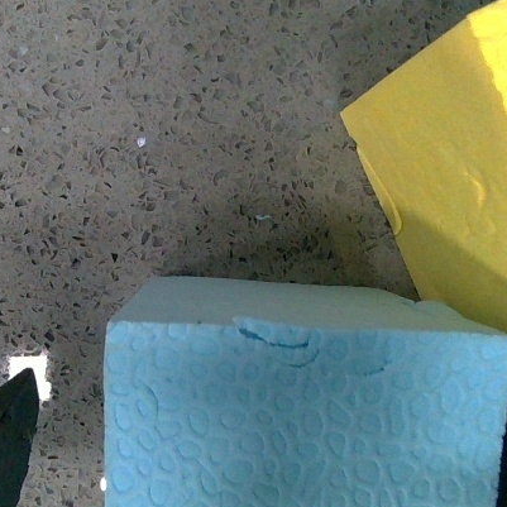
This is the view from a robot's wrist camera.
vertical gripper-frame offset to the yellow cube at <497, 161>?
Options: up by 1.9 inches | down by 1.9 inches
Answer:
up by 1.9 inches
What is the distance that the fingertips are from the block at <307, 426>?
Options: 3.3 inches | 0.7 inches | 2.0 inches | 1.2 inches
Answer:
1.2 inches
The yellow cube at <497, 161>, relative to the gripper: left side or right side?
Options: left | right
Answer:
right
